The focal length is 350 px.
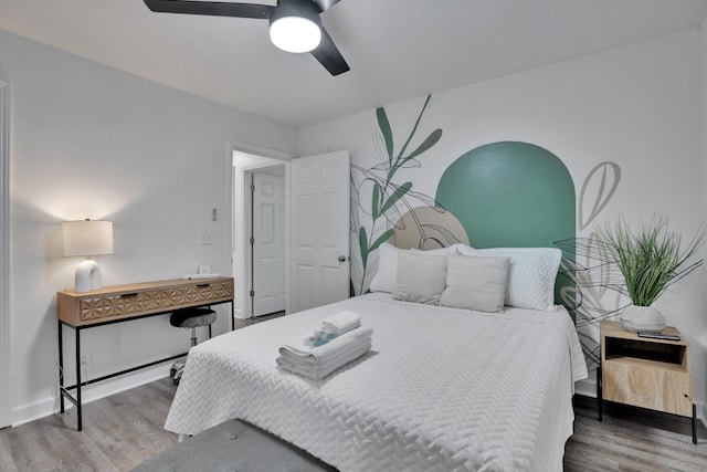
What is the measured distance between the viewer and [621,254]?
2234mm

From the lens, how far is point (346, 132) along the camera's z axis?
3.81 m

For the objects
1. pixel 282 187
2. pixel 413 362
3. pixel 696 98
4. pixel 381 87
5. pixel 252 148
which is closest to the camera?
pixel 413 362

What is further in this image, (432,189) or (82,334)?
(432,189)

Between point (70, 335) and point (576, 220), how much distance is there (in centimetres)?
377

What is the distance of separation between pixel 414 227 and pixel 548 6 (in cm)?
189

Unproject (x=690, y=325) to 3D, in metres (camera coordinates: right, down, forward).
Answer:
(2.17, 0.58, 2.24)

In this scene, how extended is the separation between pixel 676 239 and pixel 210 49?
337cm

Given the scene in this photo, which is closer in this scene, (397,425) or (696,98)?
(397,425)

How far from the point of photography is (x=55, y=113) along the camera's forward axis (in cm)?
241

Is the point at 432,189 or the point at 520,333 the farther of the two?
the point at 432,189

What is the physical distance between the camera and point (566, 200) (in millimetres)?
2637

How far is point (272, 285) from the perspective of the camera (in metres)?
5.07

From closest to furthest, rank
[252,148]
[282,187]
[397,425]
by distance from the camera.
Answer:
1. [397,425]
2. [252,148]
3. [282,187]

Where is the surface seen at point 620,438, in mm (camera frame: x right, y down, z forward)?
(1539, 1166, 2010)

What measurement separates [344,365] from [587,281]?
6.91 ft

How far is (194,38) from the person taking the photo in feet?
7.44

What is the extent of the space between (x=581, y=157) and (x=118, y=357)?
3.86m

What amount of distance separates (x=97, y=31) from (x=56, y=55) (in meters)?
0.49

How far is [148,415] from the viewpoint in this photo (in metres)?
2.34

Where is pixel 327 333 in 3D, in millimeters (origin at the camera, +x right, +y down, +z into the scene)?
(-115, 432, 1550)

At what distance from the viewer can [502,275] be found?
2342 millimetres

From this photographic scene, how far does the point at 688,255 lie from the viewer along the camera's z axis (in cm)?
224
